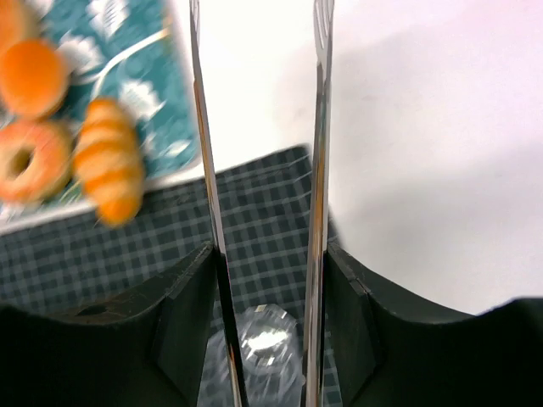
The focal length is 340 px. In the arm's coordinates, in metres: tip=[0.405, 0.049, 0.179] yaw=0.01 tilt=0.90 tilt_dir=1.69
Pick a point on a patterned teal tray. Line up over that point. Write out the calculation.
Patterned teal tray: at (114, 44)
Where the gripper would land: (295, 230)
Offset right in the picture ≈ -0.189 m
Offset up in the picture ≈ 0.195 m
Picture right, in the arm's axes = (cos(yaw), sin(yaw)) = (cos(0.01), sin(0.01)) = (1.000, 0.010)
Picture up, in the arm's axes = (-sin(yaw), cos(yaw)) = (-0.010, 1.000)
Move = offset right × picture right + offset up × picture up = -0.189 × (1.000, 0.010) + 0.195 × (-0.010, 1.000) = (-0.191, 0.193) m
New position = tip + move = (0.405, 0.049) + (-0.191, 0.193) = (0.214, 0.242) m
Length of the move = √((-0.191)² + 0.193²) = 0.272 m
Already lined up (within 0.02 m)? 0.272 ≥ 0.02, so no
